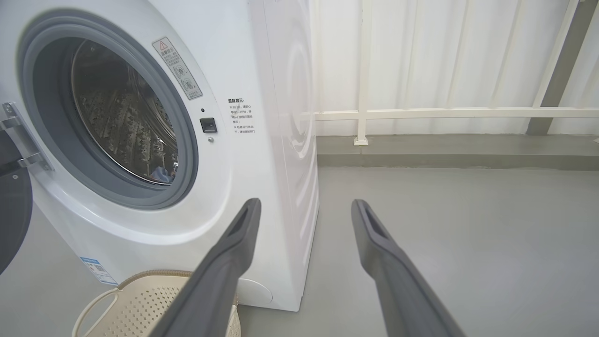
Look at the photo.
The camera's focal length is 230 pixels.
> Does the camera see the spot at pixel column 290, row 293 from a shorter distance than the white railing located at column 445, row 112?
[A] No [B] Yes
[B]
> the depth at the spot at pixel column 122, row 256?
[A] 134 mm [B] 272 mm [C] 552 mm [D] 1120 mm
[C]
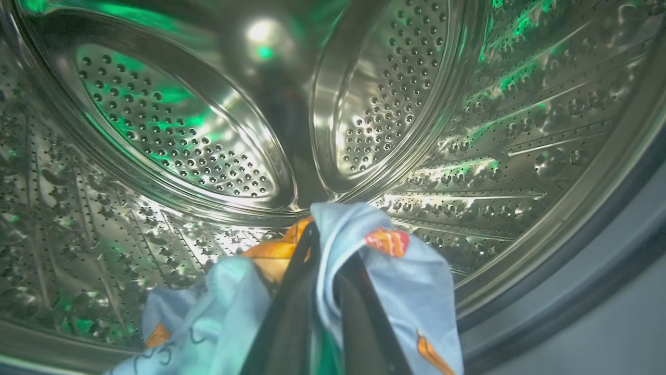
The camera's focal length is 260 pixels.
> Does the camera see the spot at pixel column 305, row 204 from a shorter distance than the spot at pixel column 506, row 359?
[A] Yes [B] No
[B]
> the depth at the spot at pixel column 547, row 219?
[A] 144 mm [B] 1109 mm [C] 285 mm [D] 562 mm
[A]
